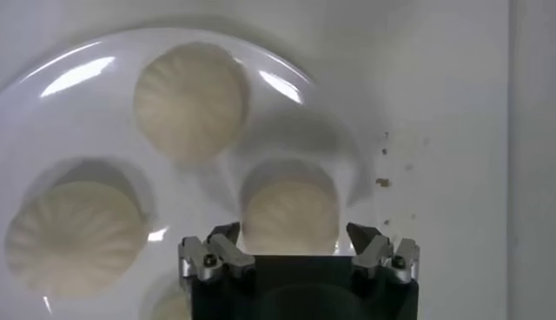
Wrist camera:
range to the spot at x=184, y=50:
0.22 meters.
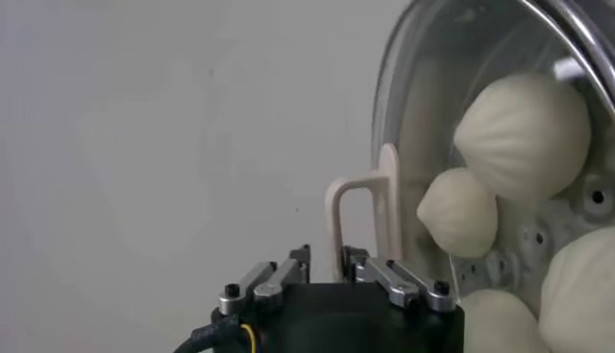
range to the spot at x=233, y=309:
0.16 meters.
